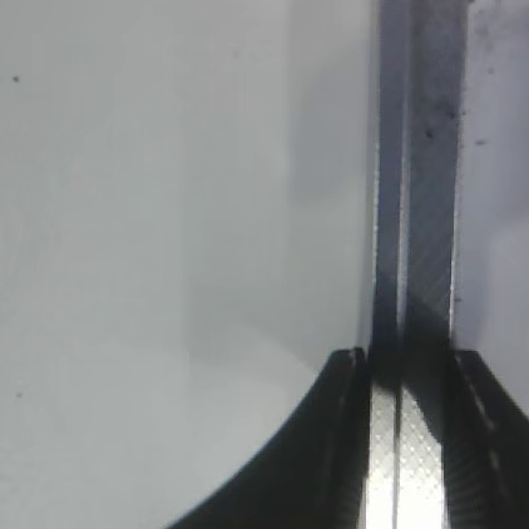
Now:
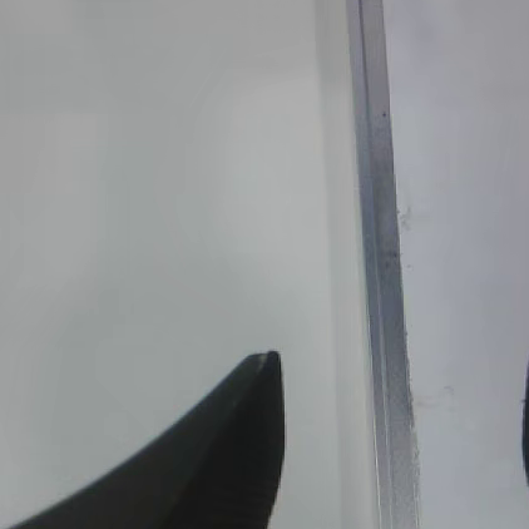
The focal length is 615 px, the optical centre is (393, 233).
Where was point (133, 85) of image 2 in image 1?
out of view
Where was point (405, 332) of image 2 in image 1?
[452, 291]
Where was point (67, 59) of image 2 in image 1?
out of view
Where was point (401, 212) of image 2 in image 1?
[479, 1]
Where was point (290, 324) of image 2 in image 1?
[188, 247]
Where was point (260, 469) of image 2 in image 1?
on the gripper
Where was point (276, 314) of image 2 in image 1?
[155, 221]
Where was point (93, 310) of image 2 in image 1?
out of view
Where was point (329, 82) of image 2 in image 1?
out of view
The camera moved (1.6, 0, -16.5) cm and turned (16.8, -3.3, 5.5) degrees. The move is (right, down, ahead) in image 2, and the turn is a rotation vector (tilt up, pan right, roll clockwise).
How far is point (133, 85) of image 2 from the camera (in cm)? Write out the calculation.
In image 1: out of view, so can't triangulate
Estimated depth ≈ 29.1 cm
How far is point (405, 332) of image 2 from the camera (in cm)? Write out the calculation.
In image 1: (452, 291)
Lens distortion: small
With the camera's turn undone = (452, 291) rotated by (-16.8, 3.3, -5.5) degrees = (509, 476)
Disparity in y = 476 - 332 = 144 px
Pixels from centre = 476 - 233 = 243 px
Depth = (focal length × move down - pixels from centre × move ahead) / disparity = (615 × 0 - 243 × (-16.5)) / 144 = (0 - (-4009.5)) / 144 = 4009.5 / 144 = 27.8 cm
